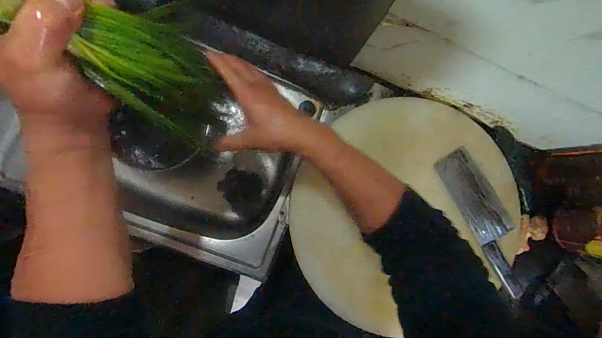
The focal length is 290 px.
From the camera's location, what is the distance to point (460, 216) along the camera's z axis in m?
0.560

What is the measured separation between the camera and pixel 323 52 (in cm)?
60.3

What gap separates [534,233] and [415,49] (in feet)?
1.448

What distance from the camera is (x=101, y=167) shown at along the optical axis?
0.880 feet

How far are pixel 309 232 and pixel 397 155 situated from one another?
0.802 ft

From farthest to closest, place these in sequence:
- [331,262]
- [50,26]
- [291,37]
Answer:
[291,37] → [331,262] → [50,26]

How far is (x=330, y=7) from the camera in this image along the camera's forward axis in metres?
0.551

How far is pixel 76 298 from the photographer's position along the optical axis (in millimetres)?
257

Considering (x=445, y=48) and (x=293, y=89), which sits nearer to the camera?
(x=445, y=48)

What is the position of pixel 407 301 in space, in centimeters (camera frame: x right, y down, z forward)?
(13.8, 17.2, 37.4)

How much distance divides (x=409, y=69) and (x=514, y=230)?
1.253 ft

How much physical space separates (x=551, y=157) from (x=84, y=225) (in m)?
0.808

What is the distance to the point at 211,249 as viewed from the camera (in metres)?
0.622

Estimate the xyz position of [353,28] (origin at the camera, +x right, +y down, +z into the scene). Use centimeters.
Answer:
(10.1, -27.4, 55.9)

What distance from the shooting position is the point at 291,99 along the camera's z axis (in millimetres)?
665

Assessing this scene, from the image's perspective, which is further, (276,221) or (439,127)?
(276,221)

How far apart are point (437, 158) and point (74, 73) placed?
1.858ft

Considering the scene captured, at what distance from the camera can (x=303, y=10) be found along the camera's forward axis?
570mm

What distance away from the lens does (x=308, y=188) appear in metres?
0.538

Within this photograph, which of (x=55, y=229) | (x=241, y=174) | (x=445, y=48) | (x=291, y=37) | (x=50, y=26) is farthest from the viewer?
(x=241, y=174)

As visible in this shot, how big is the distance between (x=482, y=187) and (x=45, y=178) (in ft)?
2.165

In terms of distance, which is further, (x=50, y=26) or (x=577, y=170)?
(x=577, y=170)

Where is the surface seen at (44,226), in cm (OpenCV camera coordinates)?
(-21.6, 4.9, 24.3)
